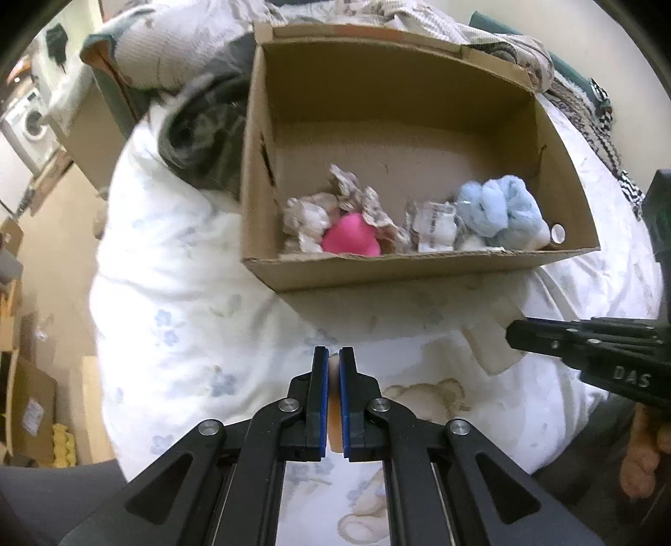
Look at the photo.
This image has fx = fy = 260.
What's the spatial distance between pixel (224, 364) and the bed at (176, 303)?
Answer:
Roughly 6.7 cm.
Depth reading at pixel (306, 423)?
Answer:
Approximately 7.3 cm.
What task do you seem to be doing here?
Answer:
Possibly moving small items into or out of a cardboard box.
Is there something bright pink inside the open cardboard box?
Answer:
Yes, a bright pink object is in the box.
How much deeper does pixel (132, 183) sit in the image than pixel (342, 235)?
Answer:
About 5.4 cm.
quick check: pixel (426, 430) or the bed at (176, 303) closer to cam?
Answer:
Pixel (426, 430), I think.
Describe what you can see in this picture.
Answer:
An open cardboard box holding crumpled wrapping, a bright pink item and a light-blue bundle sits on white printed bedding, with black gripper fingers in front of it and a cluttered room to the left.
